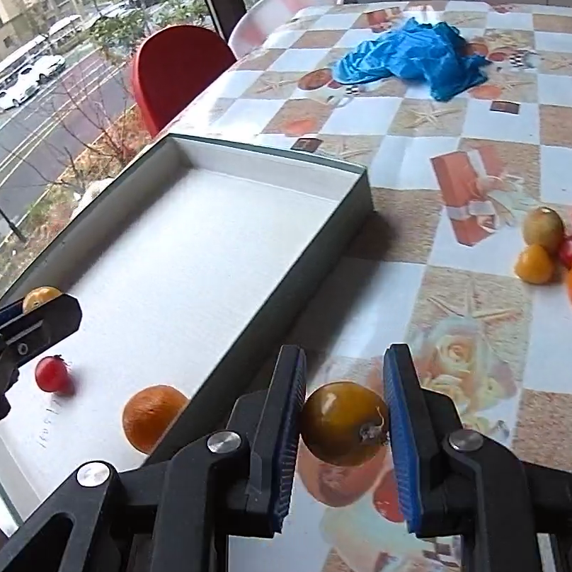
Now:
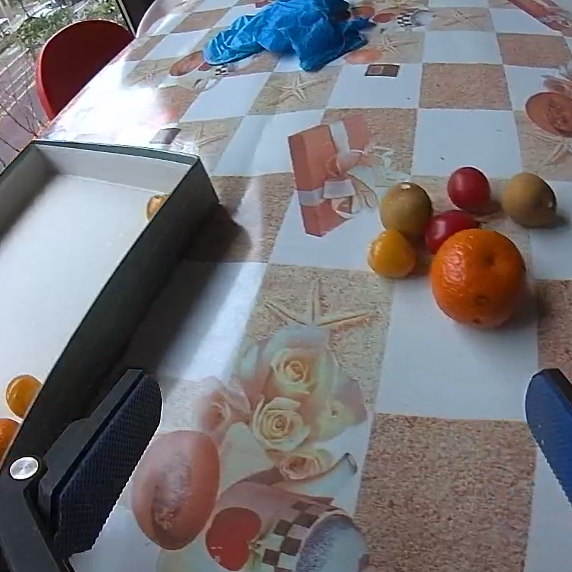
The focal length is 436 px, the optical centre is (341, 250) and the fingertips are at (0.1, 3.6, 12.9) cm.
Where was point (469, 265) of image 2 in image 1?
out of view
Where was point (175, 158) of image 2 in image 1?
[339, 166]
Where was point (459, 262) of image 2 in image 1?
out of view
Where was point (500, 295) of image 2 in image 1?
out of view
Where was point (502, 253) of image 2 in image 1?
out of view
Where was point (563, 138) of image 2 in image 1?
out of view
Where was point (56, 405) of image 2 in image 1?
[230, 379]
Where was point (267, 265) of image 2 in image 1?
[426, 266]
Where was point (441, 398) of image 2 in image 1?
out of view
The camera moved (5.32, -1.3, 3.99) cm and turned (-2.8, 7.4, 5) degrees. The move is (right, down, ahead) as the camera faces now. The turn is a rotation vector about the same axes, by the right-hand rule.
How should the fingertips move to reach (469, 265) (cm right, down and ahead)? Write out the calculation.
In image 1: out of view, so can't triangulate
Depth ≈ 15.6 cm
Right of the camera = (x − centre x) × depth ÷ focal length = (469 − 341) × 15.6 ÷ 436 = 4.6 cm
Down from the camera = (y − centre y) × depth ÷ focal length = (265 − 250) × 15.6 ÷ 436 = 0.5 cm
Offset = (right, down, depth) − fingertips = (4.6, 0.5, 15.6) − (0.1, 3.6, 12.9) = (4.5, -3.1, 2.7) cm
Is that point where the fingertips would close? no
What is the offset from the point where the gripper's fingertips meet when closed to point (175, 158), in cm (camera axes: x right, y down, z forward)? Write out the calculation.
In image 1: (339, 166)
Lens distortion: too large to triangulate
Depth ≈ 23.3 cm
Right of the camera ≈ -9.5 cm
Down from the camera ≈ -5.3 cm
Offset = (right, down, depth) − fingertips = (-9.5, -5.3, 23.3) − (0.1, 3.6, 12.9) = (-9.6, -8.9, 10.4) cm
Is that point where the fingertips would close? no
